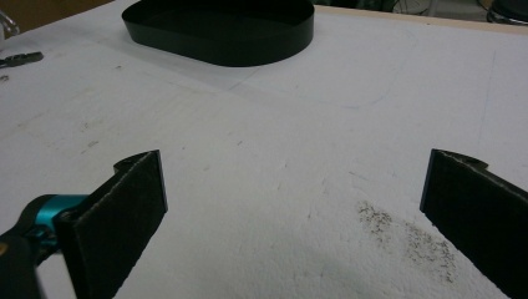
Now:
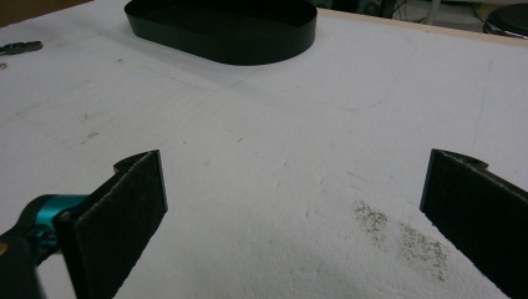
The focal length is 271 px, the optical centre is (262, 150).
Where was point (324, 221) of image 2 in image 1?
[326, 223]
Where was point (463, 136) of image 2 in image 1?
[468, 130]
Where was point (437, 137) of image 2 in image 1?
[441, 132]
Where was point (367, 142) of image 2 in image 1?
[369, 140]
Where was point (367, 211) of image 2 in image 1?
[371, 211]
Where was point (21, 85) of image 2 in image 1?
[23, 96]
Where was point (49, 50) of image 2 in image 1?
[49, 60]
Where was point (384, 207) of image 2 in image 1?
[388, 207]
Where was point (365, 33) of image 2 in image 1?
[364, 28]
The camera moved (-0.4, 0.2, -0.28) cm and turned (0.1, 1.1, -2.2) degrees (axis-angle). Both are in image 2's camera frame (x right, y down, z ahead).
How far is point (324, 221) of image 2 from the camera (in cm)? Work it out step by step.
In image 1: (326, 223)
Lens distortion: small
Without the rotation = (326, 223) rotated by (-0.1, -1.1, 2.2) degrees = (318, 225)
Parallax in x = 318 - 324 = -6 px, too small to triangulate
Depth by eye ≈ 15.8 cm
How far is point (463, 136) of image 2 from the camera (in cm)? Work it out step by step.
In image 1: (468, 130)
Lens distortion: small
Without the rotation = (468, 130) rotated by (-0.1, -1.1, 2.2) degrees = (460, 138)
Parallax in x = 460 - 463 = -3 px, too small to triangulate
Depth by eye ≈ 20.2 cm
